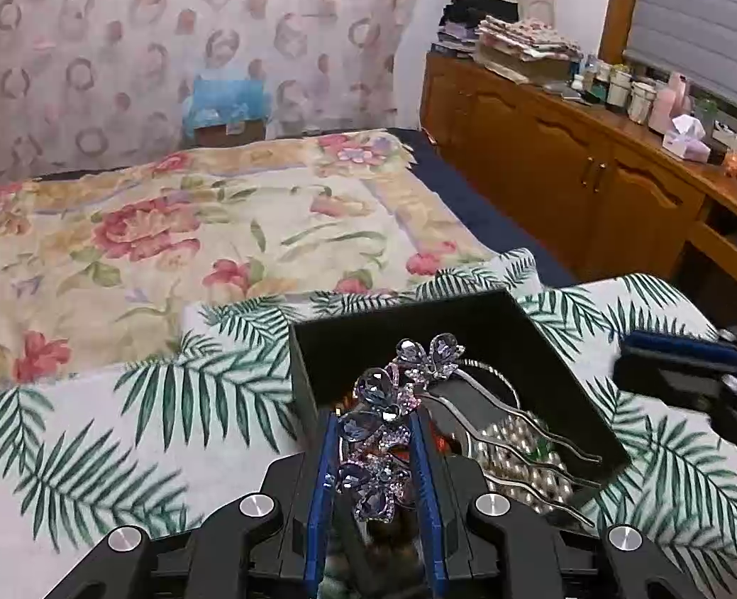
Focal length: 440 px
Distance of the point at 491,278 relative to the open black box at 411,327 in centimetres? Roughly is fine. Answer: 63 cm
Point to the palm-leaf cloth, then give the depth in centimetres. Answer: 92,470, 19 cm
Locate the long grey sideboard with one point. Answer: can't see any long grey sideboard
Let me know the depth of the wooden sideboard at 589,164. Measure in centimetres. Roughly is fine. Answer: 127 cm
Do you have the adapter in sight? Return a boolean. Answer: false
